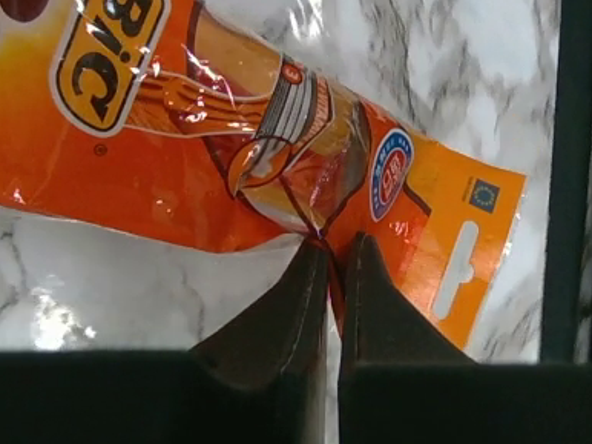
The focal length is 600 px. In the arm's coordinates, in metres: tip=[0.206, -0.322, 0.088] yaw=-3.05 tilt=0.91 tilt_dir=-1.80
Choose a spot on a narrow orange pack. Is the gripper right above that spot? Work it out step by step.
Narrow orange pack: pixel (60, 82)
Going straight down, the gripper lands at: (275, 220)
Error right in the picture ~ -0.061 m
Error up in the picture ~ 0.037 m
Picture right, in the arm's axes = (cos(yaw), sin(yaw)) = (cos(-3.05), sin(-3.05)) = (-0.996, -0.091)
Picture up, in the arm's axes = (-sin(yaw), cos(yaw)) = (0.091, -0.996)
Move = error right * picture right + error up * picture up = -0.061 * (-0.996, -0.091) + 0.037 * (0.091, -0.996) = (0.064, -0.031) m
New position = tip + move = (0.206, -0.322) + (0.064, -0.031) = (0.270, -0.353) m
Distance to move = sqrt(0.064**2 + (-0.031)**2) = 0.071 m
Lined up (within 0.02 m)? 0.071 >= 0.02, so no
